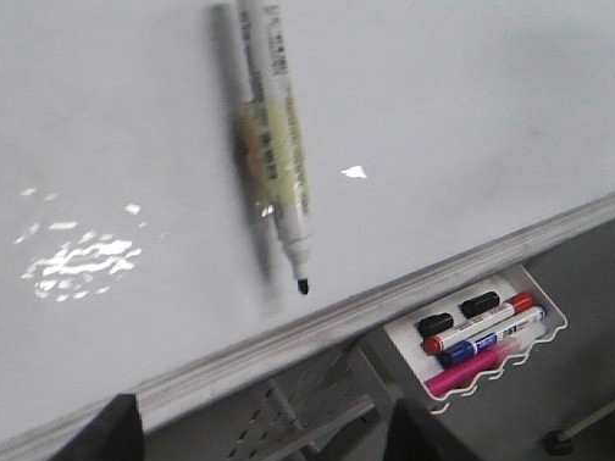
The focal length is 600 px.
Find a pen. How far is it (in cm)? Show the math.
Pixel: (278, 135)
Opposite edges: (260, 149), (301, 142)
Size in the image = sqrt((301 - 260)^2 + (149 - 142)^2) = 42 px
Physical size ≈ 1.8 cm
Depth = focal length * physical size / size in the image = 600 * 1.8 / 42 = 25.7 cm
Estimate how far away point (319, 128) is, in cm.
28.0
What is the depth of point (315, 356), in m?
0.288
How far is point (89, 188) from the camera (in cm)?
22.0
